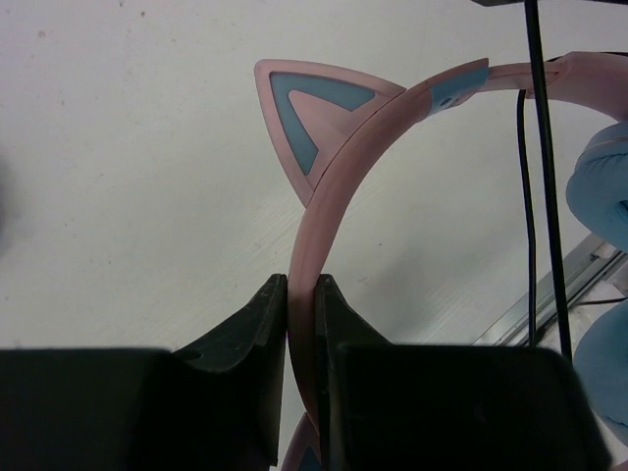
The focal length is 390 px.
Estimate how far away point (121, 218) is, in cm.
37.7
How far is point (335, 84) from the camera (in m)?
0.129
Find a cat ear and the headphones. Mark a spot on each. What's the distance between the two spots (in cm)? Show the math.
Cat ear: pixel (315, 103), depth ≈ 12.9 cm
Headphones: pixel (335, 118), depth ≈ 12.9 cm
Offset in the image plane ≈ 0.8 cm
Depth offset = 12.9 - 12.9 = 0.0 cm
Straight-line distance = √(offset in the image plane² + depth offset²) = √(0.8² + 0.0²) = 0.8 cm
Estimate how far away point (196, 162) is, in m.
0.388
